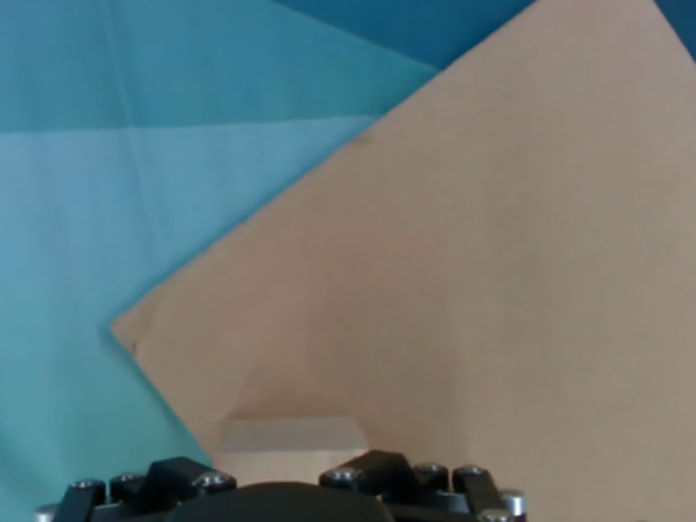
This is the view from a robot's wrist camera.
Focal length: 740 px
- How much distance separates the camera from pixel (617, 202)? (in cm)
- It's roughly 35.8 cm from the lens.
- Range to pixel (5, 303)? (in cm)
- Its depth is about 32.9 cm.
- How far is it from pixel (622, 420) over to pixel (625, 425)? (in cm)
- It's about 0.3 cm.
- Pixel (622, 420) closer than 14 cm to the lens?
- no
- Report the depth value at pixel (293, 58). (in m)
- Estimated at 0.346 m.
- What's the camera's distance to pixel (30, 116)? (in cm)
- 33.1 cm.
